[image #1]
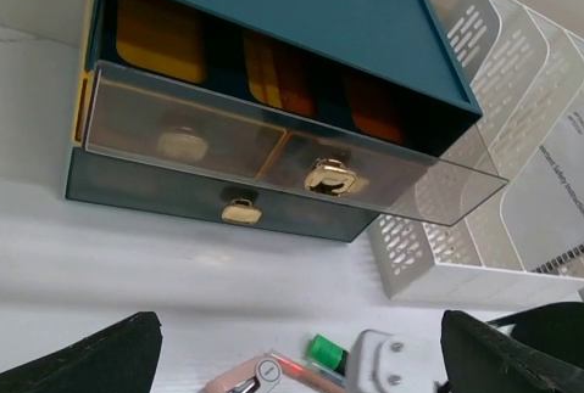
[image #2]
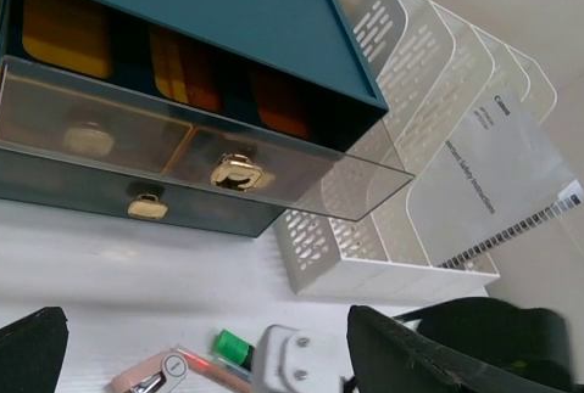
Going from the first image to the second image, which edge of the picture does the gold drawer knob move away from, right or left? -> right
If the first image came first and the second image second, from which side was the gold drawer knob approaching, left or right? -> right
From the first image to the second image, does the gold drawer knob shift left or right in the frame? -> left
